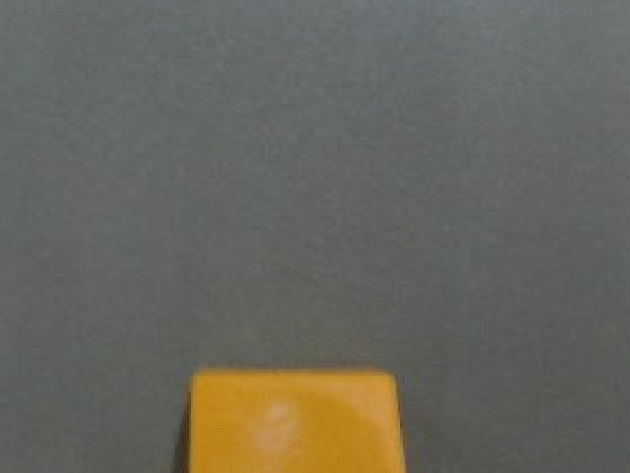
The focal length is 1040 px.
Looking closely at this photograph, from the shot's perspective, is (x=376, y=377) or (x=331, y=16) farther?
(x=331, y=16)

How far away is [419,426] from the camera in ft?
0.605

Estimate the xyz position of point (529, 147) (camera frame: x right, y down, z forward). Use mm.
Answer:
(38, -16, 190)

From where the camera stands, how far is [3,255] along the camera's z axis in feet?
0.592

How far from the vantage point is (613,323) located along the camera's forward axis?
189 millimetres

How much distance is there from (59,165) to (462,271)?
0.074 meters

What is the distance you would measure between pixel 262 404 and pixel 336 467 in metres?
0.014

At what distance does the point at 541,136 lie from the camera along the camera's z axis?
190mm

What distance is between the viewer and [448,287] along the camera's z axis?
0.187 m

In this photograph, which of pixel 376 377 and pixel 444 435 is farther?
pixel 444 435

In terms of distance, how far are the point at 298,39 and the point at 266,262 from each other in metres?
0.041

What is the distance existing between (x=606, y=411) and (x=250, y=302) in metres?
0.063

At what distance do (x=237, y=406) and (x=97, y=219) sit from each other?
0.045 m

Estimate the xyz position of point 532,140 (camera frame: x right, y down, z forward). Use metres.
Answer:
(0.039, -0.017, 0.190)

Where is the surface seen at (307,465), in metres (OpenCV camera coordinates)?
(-0.001, 0.033, 0.156)

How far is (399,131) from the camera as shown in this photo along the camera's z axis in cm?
18.8

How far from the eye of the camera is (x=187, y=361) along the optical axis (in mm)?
182

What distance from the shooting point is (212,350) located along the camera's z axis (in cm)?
18.2

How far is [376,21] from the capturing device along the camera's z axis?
0.189 m

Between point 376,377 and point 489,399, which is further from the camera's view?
point 489,399

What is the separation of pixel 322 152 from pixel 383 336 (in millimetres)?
34
